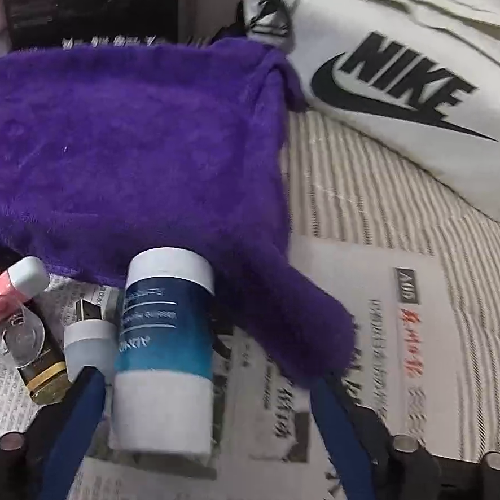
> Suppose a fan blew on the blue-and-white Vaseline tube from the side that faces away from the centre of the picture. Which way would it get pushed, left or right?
Right
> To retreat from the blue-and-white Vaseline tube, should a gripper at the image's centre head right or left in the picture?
Right
